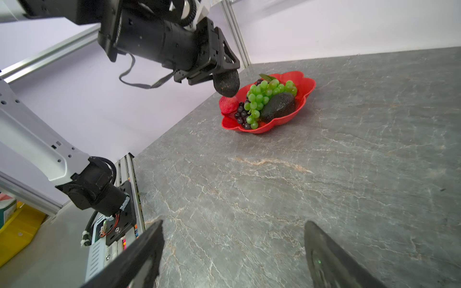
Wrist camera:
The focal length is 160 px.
Q1. Would you say the dark pebbly avocado is narrower than 30 millimetres? Return a boolean.
A1. false

Q2. Must the red flower-shaped fruit bowl @ <305, 84> go left or right to be in the horizontal centre of the picture?
A2. left

